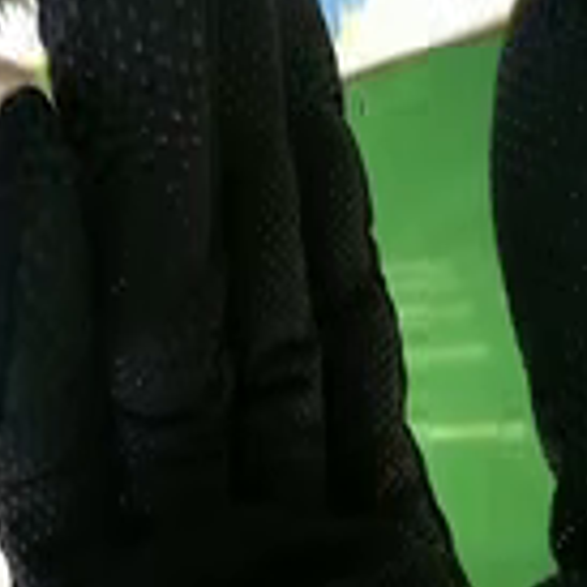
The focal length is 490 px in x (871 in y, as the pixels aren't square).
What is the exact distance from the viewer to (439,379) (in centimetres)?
132.0

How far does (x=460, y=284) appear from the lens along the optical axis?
1288 millimetres

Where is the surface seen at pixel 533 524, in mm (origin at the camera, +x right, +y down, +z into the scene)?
(590, 323, 1313)

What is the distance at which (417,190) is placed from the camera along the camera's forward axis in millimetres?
1288

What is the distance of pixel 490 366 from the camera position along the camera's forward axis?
1.290 m

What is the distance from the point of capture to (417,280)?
131.1 cm

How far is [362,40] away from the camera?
0.379 m

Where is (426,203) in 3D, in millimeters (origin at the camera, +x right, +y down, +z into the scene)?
(332, -131, 1287)

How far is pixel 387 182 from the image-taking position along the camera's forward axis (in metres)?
1.302

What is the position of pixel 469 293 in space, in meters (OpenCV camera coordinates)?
(0.433, -0.002, 1.285)

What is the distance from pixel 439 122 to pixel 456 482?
0.525m

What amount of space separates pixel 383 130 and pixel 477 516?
0.609 meters

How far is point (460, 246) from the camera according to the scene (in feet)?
4.196

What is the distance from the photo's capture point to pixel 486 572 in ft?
4.423
